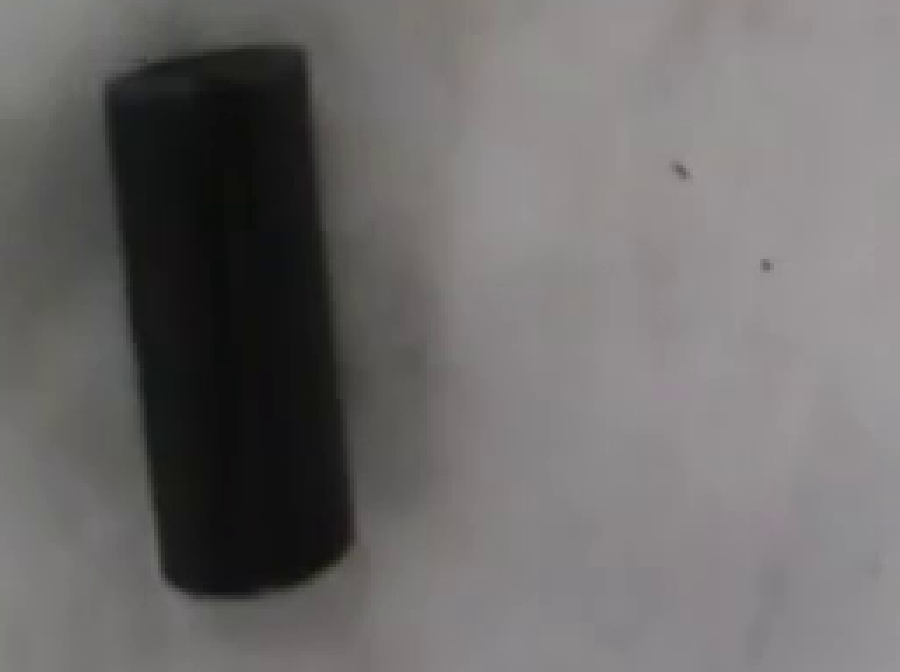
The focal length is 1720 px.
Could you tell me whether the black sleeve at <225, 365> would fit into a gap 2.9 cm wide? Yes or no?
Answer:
Yes
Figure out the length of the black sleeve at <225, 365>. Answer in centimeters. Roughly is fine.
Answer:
Around 4 cm
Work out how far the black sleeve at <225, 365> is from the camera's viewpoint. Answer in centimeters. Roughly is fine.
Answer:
Around 13 cm
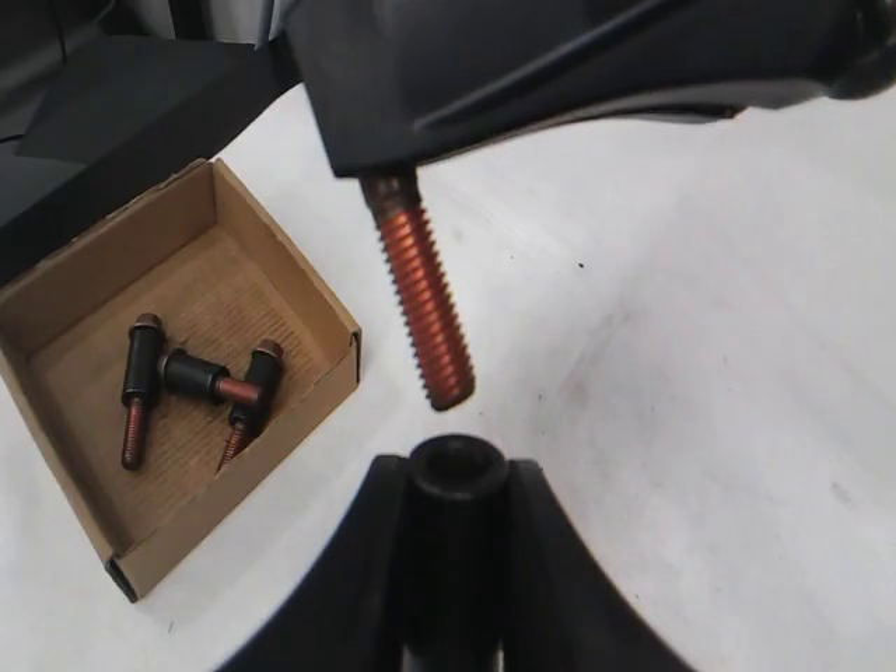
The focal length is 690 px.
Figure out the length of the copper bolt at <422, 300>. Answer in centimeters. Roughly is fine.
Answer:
Around 4 cm
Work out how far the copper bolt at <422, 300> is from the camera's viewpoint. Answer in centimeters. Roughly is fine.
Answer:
Around 10 cm
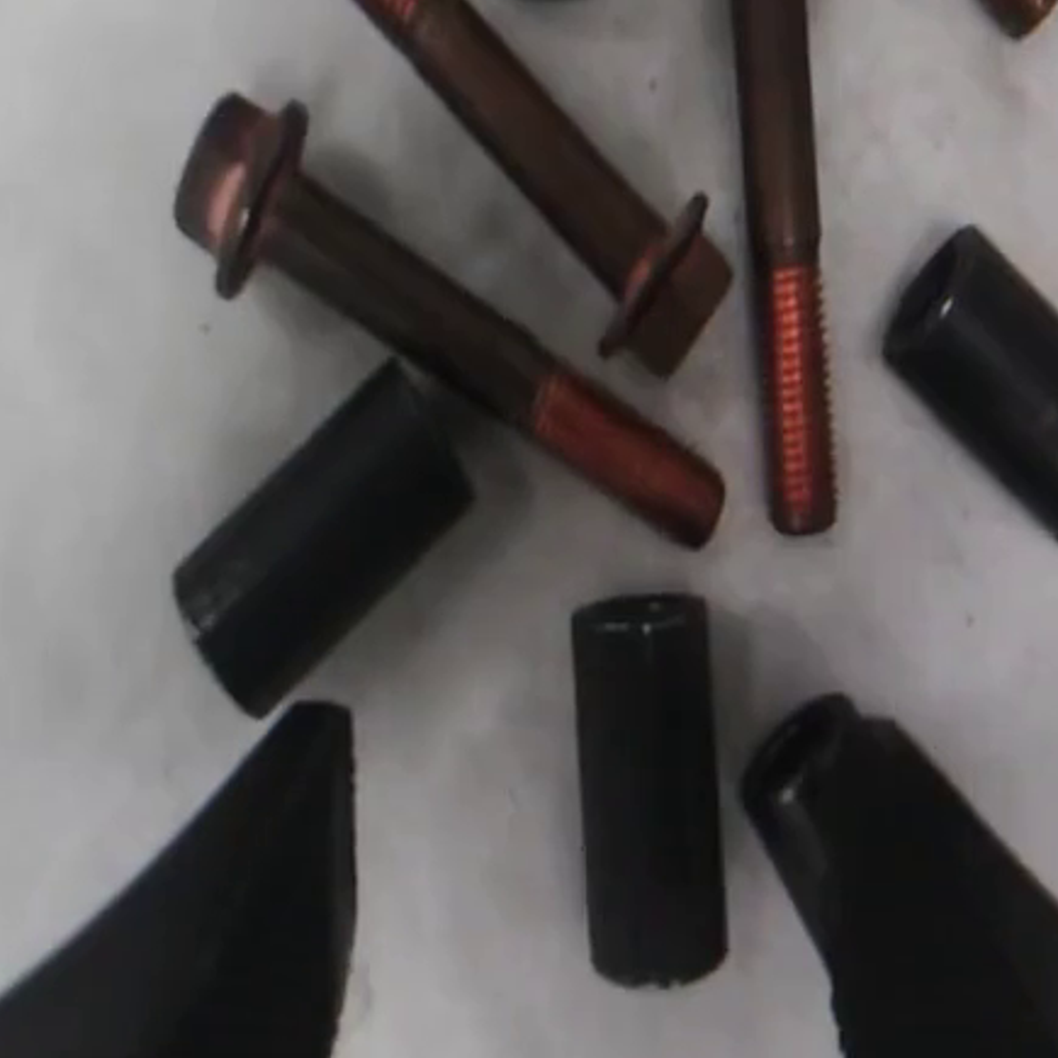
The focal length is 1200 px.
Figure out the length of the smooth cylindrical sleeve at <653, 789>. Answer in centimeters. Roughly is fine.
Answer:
Around 4 cm
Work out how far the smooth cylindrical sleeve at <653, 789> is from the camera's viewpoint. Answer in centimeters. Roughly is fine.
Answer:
Around 13 cm
